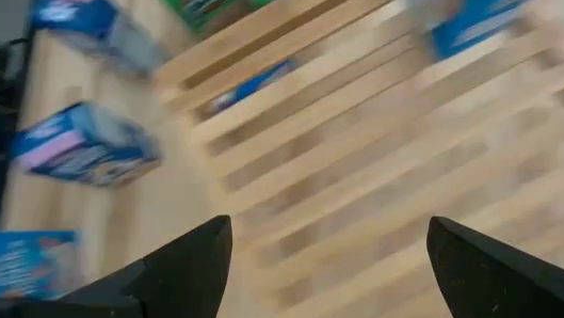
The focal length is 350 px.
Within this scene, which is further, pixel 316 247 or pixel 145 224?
pixel 145 224

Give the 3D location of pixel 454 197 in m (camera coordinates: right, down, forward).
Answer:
(0.103, 0.023, 0.199)

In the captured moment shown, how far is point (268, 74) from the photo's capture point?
24.5 cm

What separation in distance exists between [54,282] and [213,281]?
0.37 metres

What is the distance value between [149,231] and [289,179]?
0.850ft

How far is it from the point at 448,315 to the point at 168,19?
1.493ft

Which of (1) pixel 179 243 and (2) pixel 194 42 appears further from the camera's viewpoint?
(2) pixel 194 42

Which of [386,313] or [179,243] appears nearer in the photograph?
[179,243]

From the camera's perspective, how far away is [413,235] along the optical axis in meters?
0.20

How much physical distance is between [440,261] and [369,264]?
11.3 centimetres

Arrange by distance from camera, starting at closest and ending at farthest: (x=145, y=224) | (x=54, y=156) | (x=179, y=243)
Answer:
(x=179, y=243) → (x=54, y=156) → (x=145, y=224)

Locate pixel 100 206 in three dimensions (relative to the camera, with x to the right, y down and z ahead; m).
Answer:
(-0.222, 0.058, 0.429)

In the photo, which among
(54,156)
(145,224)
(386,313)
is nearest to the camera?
(386,313)

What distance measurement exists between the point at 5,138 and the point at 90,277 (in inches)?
8.87

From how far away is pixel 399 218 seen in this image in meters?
0.20

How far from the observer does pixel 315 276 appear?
0.21 meters

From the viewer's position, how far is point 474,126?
0.673ft

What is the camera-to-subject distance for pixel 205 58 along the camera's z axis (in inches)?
9.82

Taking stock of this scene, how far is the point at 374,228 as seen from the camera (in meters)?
0.20

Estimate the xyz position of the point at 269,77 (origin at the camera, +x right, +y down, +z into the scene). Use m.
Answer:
(-0.009, -0.057, 0.246)

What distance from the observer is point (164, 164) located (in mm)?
423

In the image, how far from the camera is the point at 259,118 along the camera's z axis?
9.20 inches

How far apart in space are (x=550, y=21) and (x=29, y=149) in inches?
16.15
